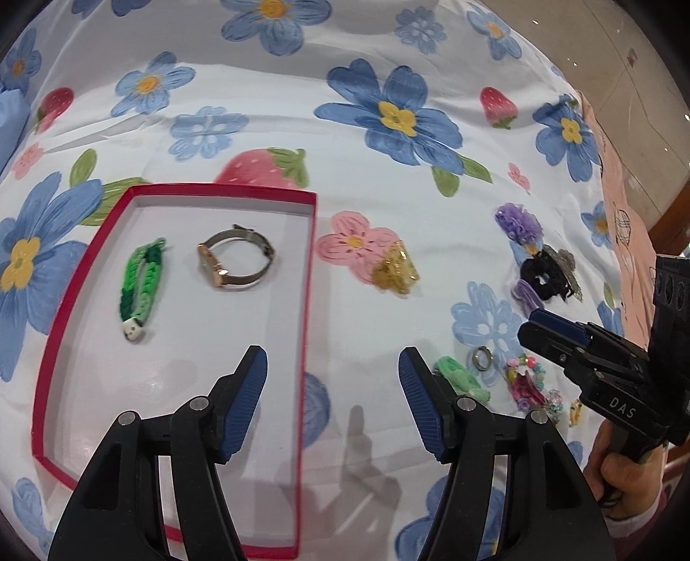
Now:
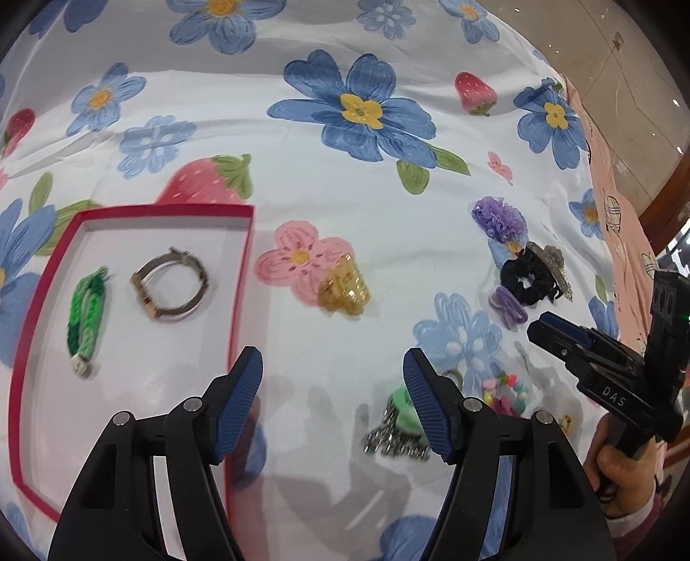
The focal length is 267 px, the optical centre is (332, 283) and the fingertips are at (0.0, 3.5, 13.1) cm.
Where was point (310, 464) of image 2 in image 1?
[367, 424]
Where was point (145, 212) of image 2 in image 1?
[205, 191]
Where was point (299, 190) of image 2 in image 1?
[349, 185]
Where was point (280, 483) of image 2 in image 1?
[341, 442]
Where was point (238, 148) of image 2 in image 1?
[290, 143]
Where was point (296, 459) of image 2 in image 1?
[354, 420]
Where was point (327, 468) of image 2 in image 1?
[381, 429]
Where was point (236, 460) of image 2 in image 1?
[303, 416]
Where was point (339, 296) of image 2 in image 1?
[394, 274]
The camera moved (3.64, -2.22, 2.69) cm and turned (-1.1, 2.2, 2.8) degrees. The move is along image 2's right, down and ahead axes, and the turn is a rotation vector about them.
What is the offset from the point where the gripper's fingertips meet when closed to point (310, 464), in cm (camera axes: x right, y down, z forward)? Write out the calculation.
Match in image 1: (367, 424)
Lens distortion: too large to triangulate
Depth by eye ≈ 13.8 cm
Right of the camera ≈ -1.4 cm
Down from the camera ≈ 11.2 cm
From the fingertips = (right, down, depth) − fingertips = (-1.4, 11.2, 13.8) − (0.0, 3.5, 13.1) = (-1.4, 7.7, 0.7) cm
Is that point where the fingertips would close? no
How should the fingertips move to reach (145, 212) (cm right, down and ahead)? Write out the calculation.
Match in image 1: (205, 191)
Lens distortion: too large to triangulate
Depth by eye ≈ 19.6 cm
Right of the camera ≈ -17.4 cm
Down from the camera ≈ -6.7 cm
From the fingertips = (right, down, depth) − fingertips = (-17.4, -6.7, 19.6) − (0.0, 3.5, 13.1) = (-17.4, -10.2, 6.5) cm
Is that point where the fingertips would close? no
